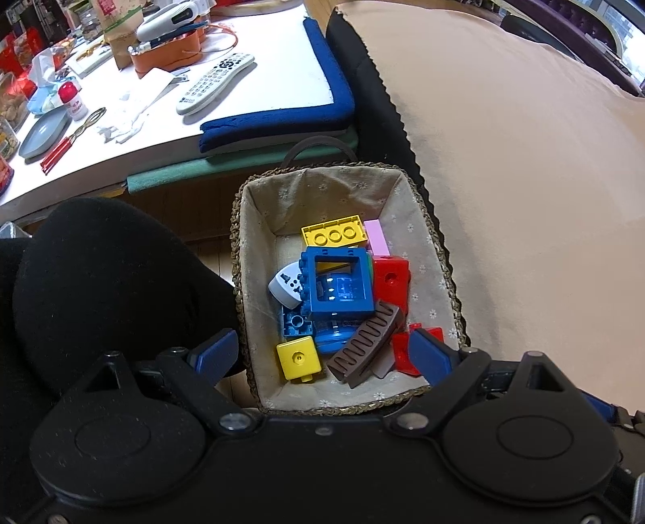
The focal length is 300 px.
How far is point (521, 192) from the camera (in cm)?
23.9
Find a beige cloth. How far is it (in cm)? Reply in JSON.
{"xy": [529, 148], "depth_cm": 25.9}
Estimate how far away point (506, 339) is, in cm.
20.8
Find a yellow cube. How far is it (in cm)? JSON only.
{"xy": [298, 357], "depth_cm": 28.1}
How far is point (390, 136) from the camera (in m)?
0.33
